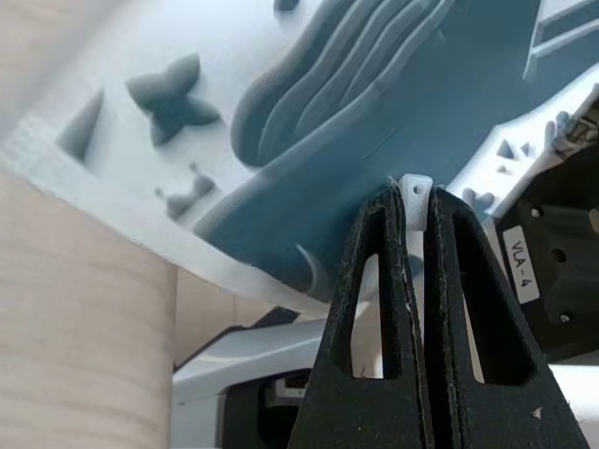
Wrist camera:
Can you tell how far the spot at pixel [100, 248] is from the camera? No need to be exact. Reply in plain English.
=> From the lens, the spot at pixel [100, 248] is about 0.30 meters away.
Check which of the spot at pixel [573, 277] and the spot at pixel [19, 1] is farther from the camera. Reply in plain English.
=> Between the spot at pixel [573, 277] and the spot at pixel [19, 1], the more distant from the lens is the spot at pixel [19, 1].
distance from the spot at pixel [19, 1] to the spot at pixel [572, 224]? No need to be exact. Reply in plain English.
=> The estimated distance from the spot at pixel [572, 224] to the spot at pixel [19, 1] is 0.36 meters.
